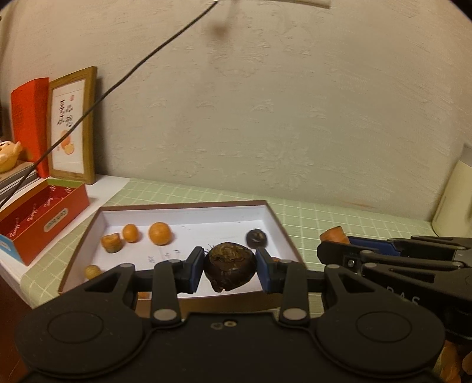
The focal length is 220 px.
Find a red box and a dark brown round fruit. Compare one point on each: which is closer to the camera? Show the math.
Red box: at (44, 218), depth ≈ 29.8 cm
Dark brown round fruit: at (229, 271), depth ≈ 13.0 cm
Comparison: 13.0 < 29.8
Closer to the camera: dark brown round fruit
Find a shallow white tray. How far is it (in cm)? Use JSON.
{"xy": [277, 224], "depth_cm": 36.2}
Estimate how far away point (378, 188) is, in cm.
47.7
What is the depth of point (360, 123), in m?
0.421
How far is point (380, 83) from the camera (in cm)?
36.4
